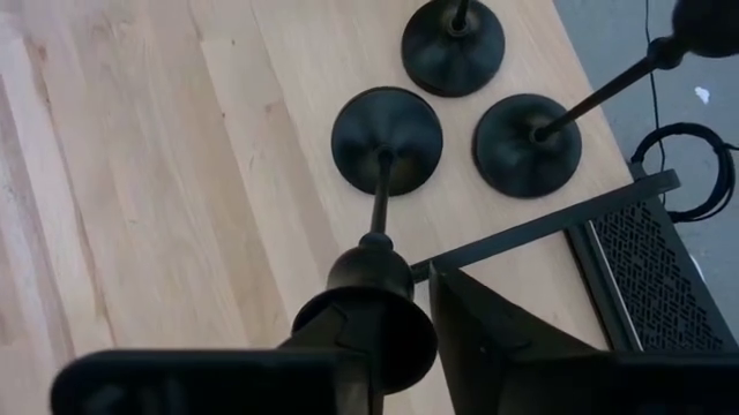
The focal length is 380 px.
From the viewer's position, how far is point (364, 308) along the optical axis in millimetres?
73

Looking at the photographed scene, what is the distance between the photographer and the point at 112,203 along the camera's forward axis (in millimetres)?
415

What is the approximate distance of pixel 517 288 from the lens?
1.246 feet

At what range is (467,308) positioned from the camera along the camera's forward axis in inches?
2.93

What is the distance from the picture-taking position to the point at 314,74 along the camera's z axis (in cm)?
26.0

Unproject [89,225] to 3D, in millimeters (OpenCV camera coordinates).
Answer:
(-316, 17, 414)

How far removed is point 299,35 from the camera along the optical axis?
0.264 meters

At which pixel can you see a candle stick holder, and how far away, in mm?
[387,141], 222 mm

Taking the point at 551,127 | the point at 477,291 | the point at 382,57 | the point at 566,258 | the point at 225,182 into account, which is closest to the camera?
the point at 477,291

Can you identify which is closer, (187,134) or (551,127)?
(551,127)

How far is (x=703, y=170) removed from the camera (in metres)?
1.107

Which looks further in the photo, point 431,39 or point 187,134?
point 187,134

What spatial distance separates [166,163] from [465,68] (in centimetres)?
34.1

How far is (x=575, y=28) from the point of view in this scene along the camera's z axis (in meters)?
1.214

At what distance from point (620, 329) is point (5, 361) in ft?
2.119

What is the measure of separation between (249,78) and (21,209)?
0.981 ft

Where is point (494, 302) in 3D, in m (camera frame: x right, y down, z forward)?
(0.025, 0.019, 0.076)

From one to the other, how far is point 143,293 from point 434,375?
1.061 ft
